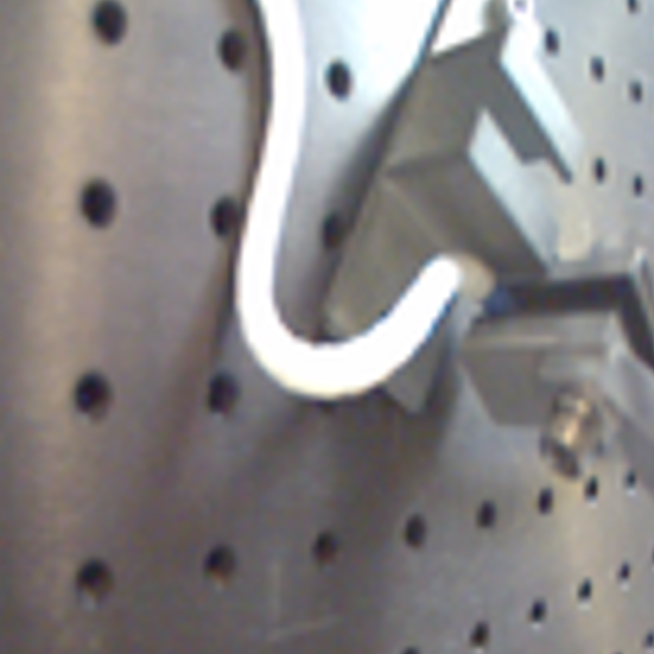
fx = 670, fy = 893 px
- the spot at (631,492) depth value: 0.21 m
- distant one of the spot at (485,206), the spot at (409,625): the spot at (409,625)
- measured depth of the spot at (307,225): 0.13 m
